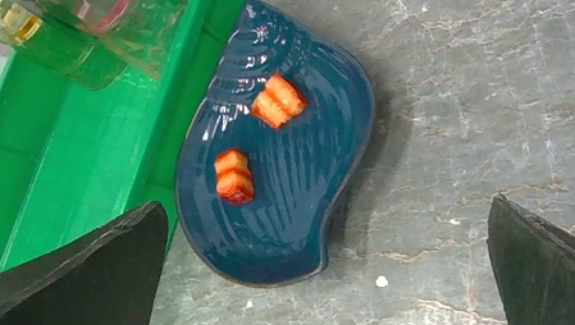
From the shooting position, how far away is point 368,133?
0.323 m

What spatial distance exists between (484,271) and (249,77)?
0.701ft

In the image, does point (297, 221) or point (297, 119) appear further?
point (297, 119)

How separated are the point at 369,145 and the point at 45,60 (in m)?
0.319

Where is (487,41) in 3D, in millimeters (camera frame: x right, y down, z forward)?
(122, -74, 328)

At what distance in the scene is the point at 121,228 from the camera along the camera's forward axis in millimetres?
125

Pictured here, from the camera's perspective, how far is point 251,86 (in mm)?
405

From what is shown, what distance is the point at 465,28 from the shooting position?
339 mm

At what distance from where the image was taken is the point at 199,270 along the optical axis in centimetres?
40.9

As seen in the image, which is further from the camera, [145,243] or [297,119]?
[297,119]

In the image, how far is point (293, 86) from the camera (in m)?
0.384

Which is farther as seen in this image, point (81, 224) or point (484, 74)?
point (81, 224)

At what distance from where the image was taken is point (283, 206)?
369 millimetres

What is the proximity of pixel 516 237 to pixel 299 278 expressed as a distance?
0.207 m

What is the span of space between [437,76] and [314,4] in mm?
128

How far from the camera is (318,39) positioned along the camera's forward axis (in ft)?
1.213

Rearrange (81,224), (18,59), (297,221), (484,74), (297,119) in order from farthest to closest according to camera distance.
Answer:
(18,59) > (81,224) > (297,119) > (297,221) > (484,74)

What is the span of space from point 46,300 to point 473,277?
0.248 metres

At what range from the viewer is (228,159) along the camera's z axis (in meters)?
0.386

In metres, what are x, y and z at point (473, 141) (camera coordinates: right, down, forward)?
(0.109, -0.012, 0.315)

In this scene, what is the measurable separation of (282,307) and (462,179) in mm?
141

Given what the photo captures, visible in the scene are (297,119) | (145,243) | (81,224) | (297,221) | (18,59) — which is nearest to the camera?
(145,243)

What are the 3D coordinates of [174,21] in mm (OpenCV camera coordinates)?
(-86, -110, 433)
